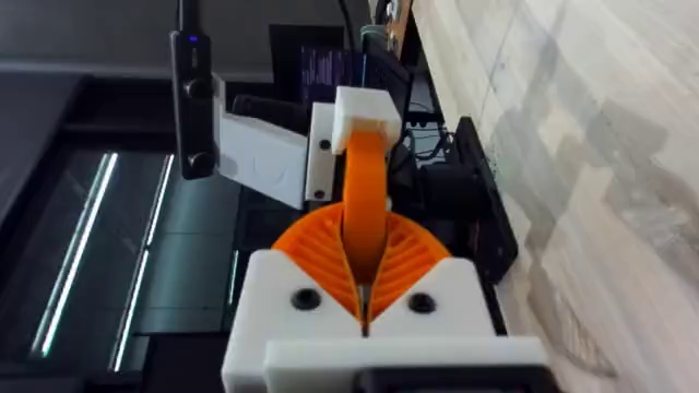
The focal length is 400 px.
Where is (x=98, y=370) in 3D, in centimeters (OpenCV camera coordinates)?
(-163.9, 116.0, 256.0)

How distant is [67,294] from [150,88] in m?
1.692

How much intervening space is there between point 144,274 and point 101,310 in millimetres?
417

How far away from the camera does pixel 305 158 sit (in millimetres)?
303

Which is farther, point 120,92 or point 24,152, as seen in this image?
point 120,92

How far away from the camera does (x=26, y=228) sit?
2575 mm

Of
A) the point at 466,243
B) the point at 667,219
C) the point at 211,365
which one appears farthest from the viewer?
the point at 211,365

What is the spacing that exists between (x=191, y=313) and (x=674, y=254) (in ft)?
10.776

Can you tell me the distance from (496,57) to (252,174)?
0.925ft

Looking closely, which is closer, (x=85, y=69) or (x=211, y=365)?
(x=211, y=365)

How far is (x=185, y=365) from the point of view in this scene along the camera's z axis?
161.1 cm

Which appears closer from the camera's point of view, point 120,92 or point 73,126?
point 73,126

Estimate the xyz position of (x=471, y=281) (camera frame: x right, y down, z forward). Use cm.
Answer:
(3.4, 2.7, 11.8)

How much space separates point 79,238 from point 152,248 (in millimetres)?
528

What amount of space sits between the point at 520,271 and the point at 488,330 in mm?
292

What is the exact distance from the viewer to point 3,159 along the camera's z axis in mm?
2619

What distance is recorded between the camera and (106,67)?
315.7 cm

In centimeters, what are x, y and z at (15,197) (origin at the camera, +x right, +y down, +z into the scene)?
(-210.8, 4.3, 248.6)

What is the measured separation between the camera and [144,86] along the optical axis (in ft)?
10.856

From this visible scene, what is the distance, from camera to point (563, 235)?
0.301 meters

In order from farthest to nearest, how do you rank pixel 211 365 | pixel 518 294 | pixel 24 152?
pixel 24 152, pixel 211 365, pixel 518 294

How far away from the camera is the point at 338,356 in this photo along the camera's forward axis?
82 millimetres

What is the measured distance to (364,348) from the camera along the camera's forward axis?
0.274 feet
